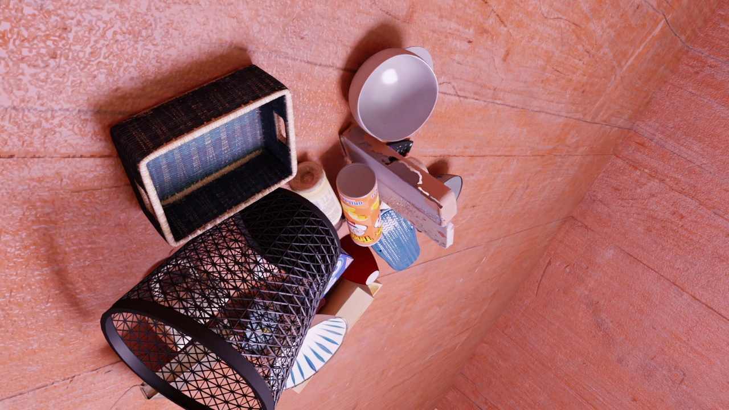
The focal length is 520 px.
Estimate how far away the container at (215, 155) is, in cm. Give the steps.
Edges: (129, 182), (292, 110)
Real span: about 20.7 cm
Span in pixels = sqrt((292 - 129)^2 + (182 - 110)^2) = 178 px
Distance from the camera = focal length * real span / span in pixels = 520 * 20.7 / 178 = 60.5 cm
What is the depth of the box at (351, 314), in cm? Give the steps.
Edges: (378, 281), (292, 390)
Real span: about 30.7 cm
Span in pixels = sqrt((378 - 292)^2 + (390 - 281)^2) = 139 px
Distance from the camera = focal length * real span / span in pixels = 520 * 30.7 / 139 = 114.8 cm
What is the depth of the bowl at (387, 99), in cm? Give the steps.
Edges: (393, 48), (393, 141)
Real span: about 13.9 cm
Span in pixels = 141 - 48 = 93 px
Distance from the camera = focal length * real span / span in pixels = 520 * 13.9 / 93 = 77.7 cm
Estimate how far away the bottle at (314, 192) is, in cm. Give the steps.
Edges: (294, 176), (343, 219)
Real span: about 10.5 cm
Span in pixels = sqrt((343 - 294)^2 + (219 - 176)^2) = 65 px
Distance from the camera = focal length * real span / span in pixels = 520 * 10.5 / 65 = 84.0 cm
